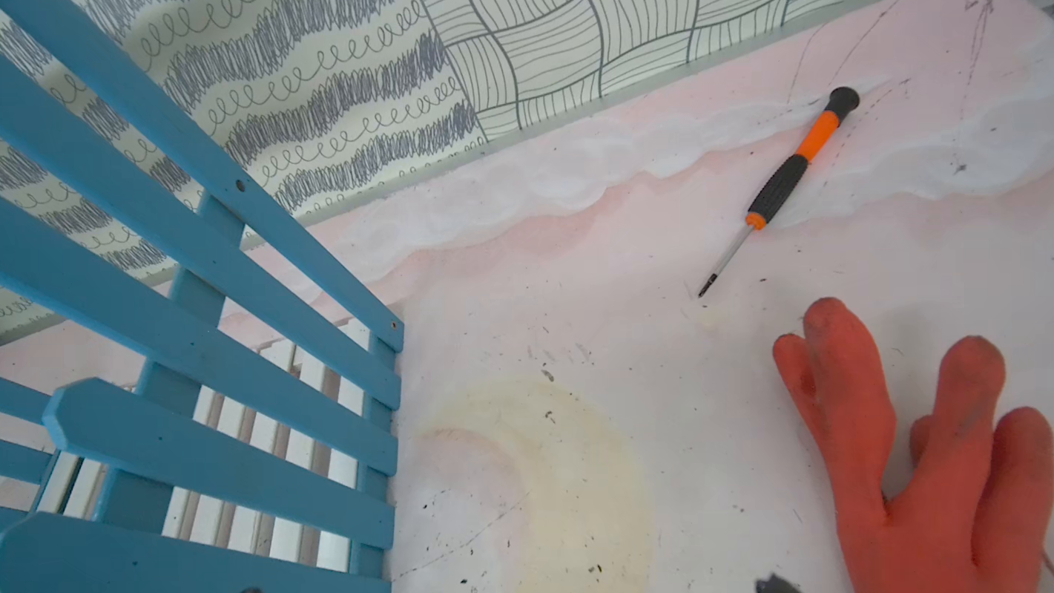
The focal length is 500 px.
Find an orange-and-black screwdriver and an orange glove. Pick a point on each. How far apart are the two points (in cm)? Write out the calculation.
Orange-and-black screwdriver: at (842, 104), depth ≈ 28.2 cm
Orange glove: at (940, 549), depth ≈ 16.7 cm
Gap across the image ≈ 19.2 cm
Depth gap = 28.2 - 16.7 = 11.5 cm
Total distance = √(gap across the image² + depth gap²) = √(19.2² + 11.5²) = 22.4 cm
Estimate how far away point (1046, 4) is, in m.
0.30
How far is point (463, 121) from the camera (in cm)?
40.8
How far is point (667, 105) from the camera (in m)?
0.35
